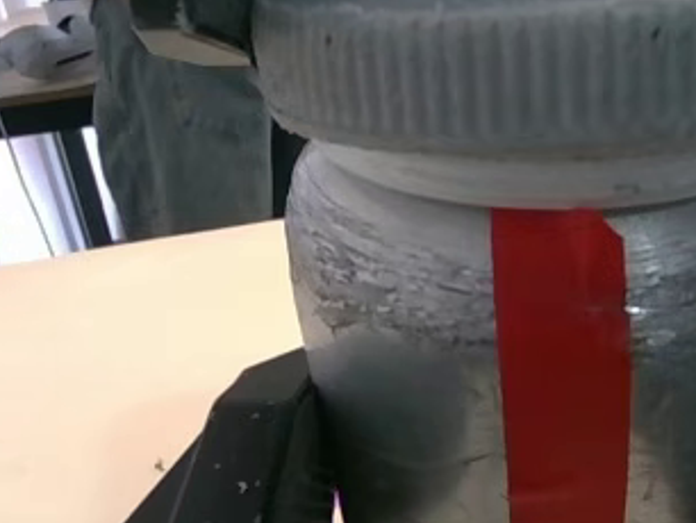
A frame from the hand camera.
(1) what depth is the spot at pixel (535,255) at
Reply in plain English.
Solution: The range from the camera to the spot at pixel (535,255) is 2.5 inches.
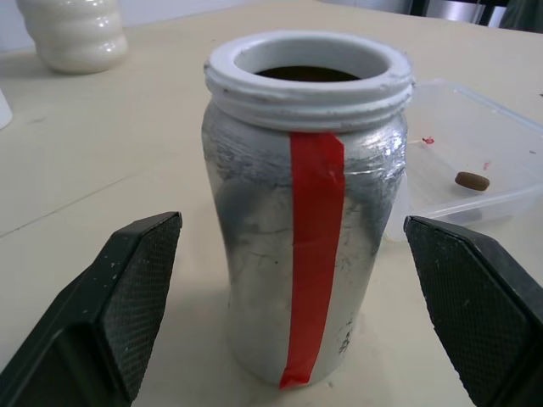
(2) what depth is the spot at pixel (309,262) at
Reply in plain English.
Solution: The range from the camera to the spot at pixel (309,262) is 3.1 inches.
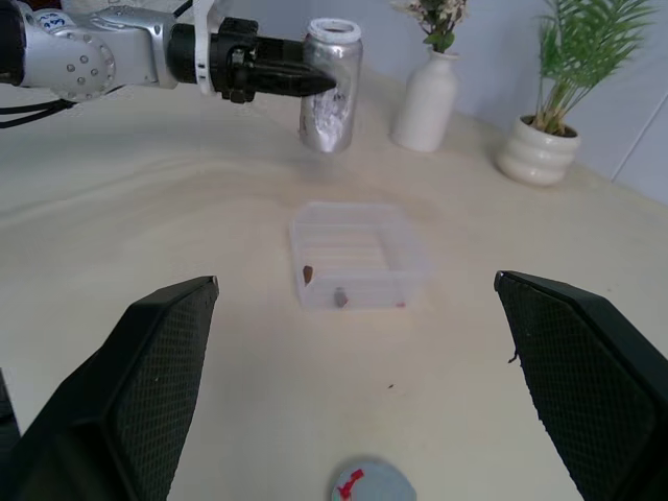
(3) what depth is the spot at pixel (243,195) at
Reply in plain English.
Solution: The range from the camera to the spot at pixel (243,195) is 18.3 inches.
